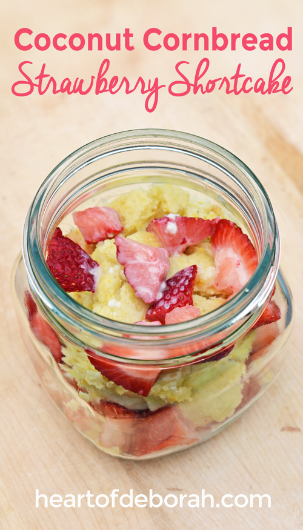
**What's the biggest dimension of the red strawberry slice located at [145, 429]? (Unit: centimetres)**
I'd say 3.1 cm.

